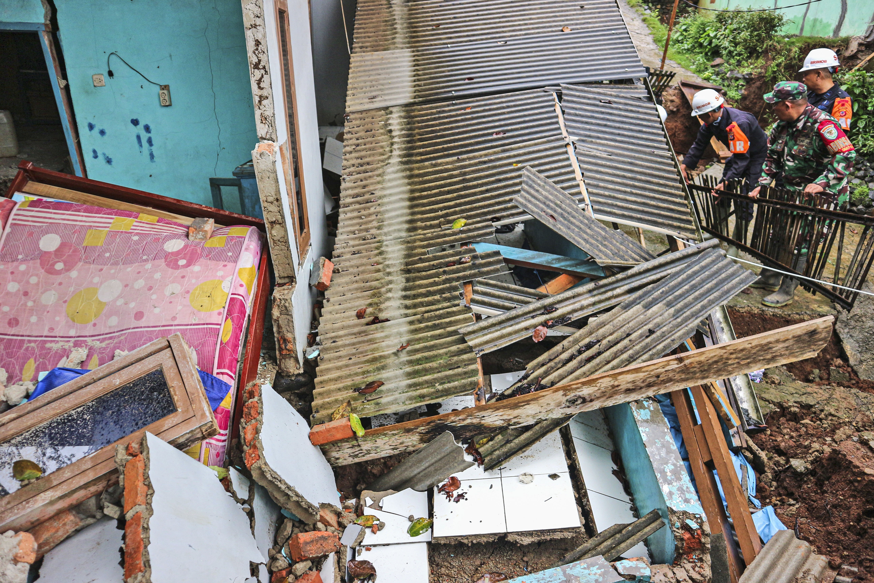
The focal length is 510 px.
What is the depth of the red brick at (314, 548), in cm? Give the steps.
Opposite edges: (289, 549), (339, 539)
Real size ~ 32.9 cm
Size in pixels = sqrt((339 - 289)**2 + (549 - 539)**2) = 51 px
Depth = focal length * real size / size in pixels = 510 * 32.9 / 51 = 329.0 cm
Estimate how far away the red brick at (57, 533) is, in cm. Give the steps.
Opposite edges: (36, 556), (84, 518)
Real size ~ 32.0 cm
Size in pixels = sqrt((84 - 36)**2 + (556 - 518)**2) = 61 px
Depth = focal length * real size / size in pixels = 510 * 32.0 / 61 = 267.5 cm
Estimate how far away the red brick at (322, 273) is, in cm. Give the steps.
Opposite edges: (324, 257), (317, 289)
Real size ~ 31.8 cm
Size in pixels = sqrt((324 - 317)**2 + (289 - 257)**2) = 33 px
Depth = focal length * real size / size in pixels = 510 * 31.8 / 33 = 491.5 cm
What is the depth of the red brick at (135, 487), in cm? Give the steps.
Opposite edges: (141, 454), (124, 513)
Real size ~ 30.6 cm
Size in pixels = sqrt((141 - 124)**2 + (513 - 454)**2) = 61 px
Depth = focal length * real size / size in pixels = 510 * 30.6 / 61 = 255.8 cm
